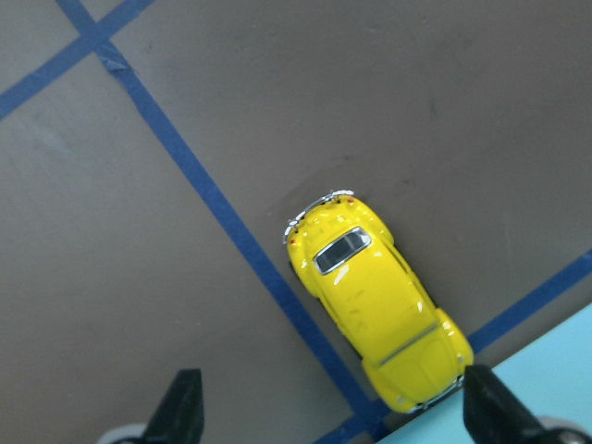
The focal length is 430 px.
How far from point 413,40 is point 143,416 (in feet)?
0.77

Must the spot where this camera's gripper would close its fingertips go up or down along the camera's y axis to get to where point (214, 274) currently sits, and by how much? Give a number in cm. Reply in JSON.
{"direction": "up", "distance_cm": 3.2}

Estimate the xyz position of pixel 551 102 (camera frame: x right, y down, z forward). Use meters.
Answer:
(0.123, -0.058, 0.210)

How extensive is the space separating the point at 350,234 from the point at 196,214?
0.08 metres

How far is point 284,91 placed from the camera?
0.700ft

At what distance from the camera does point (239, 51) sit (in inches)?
8.38

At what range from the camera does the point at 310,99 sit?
21.3 centimetres

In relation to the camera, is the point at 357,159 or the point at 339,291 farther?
the point at 357,159

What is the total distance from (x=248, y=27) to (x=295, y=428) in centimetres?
20.5

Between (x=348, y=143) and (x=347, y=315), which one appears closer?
(x=347, y=315)

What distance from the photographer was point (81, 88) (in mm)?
216

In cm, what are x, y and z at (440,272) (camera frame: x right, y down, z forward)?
(7.0, 2.7, 21.6)

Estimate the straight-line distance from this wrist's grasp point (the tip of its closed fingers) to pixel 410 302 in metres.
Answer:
0.05

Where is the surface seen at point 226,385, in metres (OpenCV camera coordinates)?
(-0.039, 0.086, 0.221)

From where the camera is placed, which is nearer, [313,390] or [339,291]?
[339,291]

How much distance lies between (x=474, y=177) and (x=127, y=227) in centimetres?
17.7

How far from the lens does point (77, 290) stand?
0.22 meters

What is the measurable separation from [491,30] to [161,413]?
217 millimetres

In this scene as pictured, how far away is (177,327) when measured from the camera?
22.0 cm

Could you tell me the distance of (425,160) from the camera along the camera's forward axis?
0.21 meters

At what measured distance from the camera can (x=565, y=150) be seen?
211 mm

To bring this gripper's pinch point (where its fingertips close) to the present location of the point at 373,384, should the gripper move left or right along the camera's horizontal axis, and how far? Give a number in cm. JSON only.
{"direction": "right", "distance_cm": 2.3}

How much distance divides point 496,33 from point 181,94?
0.520 feet

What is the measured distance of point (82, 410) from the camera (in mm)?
223

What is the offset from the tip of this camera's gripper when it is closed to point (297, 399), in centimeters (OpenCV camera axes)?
(-1.3, 3.3, 6.1)
